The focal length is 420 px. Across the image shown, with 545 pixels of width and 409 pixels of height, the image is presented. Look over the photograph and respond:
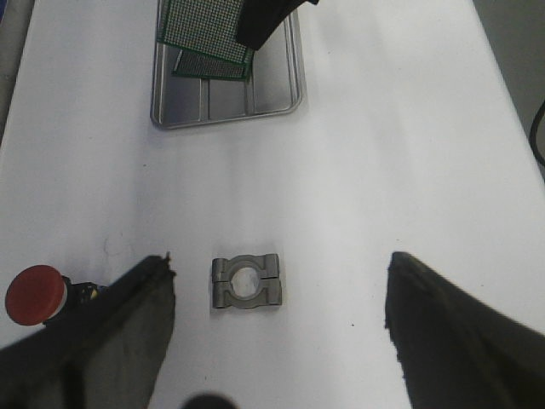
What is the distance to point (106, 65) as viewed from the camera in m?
0.430

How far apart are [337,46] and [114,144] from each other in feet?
0.762

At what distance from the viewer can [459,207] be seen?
333 mm

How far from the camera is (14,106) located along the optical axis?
41.6 centimetres

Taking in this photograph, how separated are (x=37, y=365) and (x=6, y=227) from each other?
0.354 meters

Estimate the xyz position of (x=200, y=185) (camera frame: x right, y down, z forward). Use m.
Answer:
(-0.063, -0.002, 0.363)

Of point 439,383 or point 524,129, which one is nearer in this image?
point 439,383

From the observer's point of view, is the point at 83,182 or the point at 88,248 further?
the point at 83,182

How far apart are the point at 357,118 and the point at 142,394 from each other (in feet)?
1.047

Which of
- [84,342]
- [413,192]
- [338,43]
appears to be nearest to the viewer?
[84,342]

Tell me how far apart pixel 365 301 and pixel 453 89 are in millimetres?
206

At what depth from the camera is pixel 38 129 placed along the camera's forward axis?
0.402m

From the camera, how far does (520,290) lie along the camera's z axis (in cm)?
30.3

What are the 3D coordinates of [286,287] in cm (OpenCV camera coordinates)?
(1.0, 7.6, 31.9)

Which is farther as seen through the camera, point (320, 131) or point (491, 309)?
point (320, 131)

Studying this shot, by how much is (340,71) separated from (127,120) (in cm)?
20.7

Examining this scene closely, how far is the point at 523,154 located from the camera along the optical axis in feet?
1.136

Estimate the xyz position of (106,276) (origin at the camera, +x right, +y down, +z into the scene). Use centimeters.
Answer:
(-13.2, 7.1, 33.5)

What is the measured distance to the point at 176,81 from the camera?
412 millimetres

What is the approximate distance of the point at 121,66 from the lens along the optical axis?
0.427 metres

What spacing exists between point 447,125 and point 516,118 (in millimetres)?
57

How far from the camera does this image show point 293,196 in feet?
1.149

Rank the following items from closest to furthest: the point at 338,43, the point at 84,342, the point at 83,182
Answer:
the point at 84,342 < the point at 83,182 < the point at 338,43
